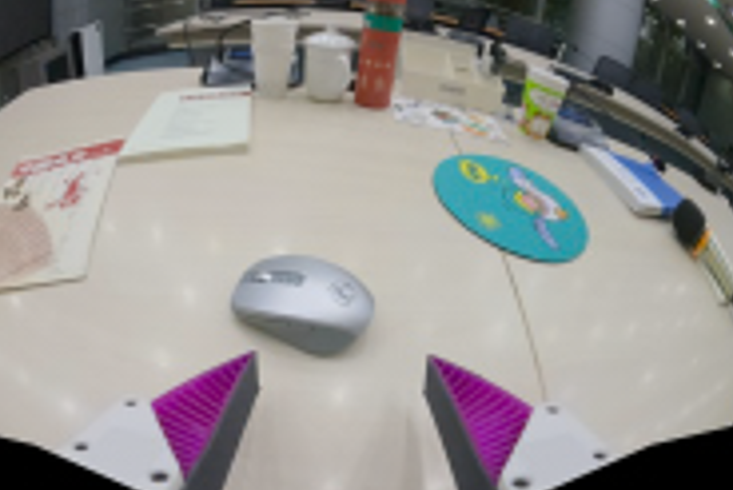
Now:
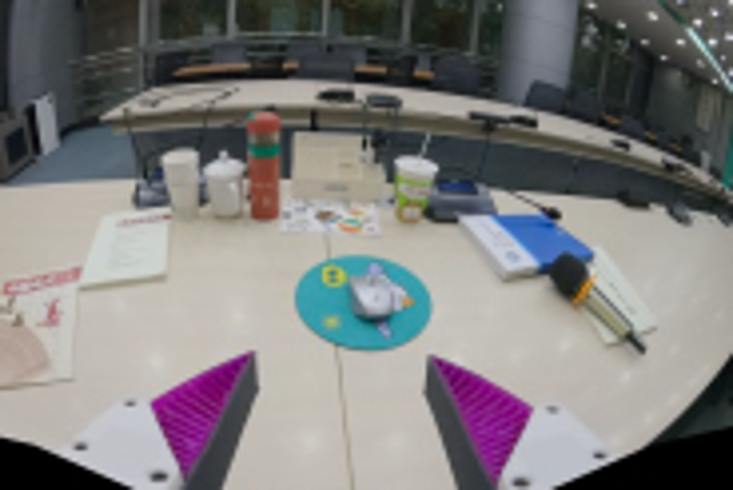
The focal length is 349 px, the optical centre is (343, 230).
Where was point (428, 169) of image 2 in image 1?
[560, 82]
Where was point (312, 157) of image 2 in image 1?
[423, 56]
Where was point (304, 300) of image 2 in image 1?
[447, 191]
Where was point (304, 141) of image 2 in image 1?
[412, 41]
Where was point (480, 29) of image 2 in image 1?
[545, 1]
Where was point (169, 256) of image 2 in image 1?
[252, 128]
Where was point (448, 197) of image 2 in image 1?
[566, 123]
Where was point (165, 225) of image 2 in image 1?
[245, 99]
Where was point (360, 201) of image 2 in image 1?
[476, 109]
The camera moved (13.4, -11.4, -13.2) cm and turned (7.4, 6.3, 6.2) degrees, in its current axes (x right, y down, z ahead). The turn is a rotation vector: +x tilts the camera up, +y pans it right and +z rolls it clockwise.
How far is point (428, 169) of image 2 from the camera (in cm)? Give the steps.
Match in image 1: (560, 82)
Lens distortion: too large to triangulate
Depth by eye ~ 70.5 cm
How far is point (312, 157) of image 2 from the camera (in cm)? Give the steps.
Match in image 1: (423, 56)
Lens distortion: too large to triangulate
Depth by eye ~ 85.3 cm
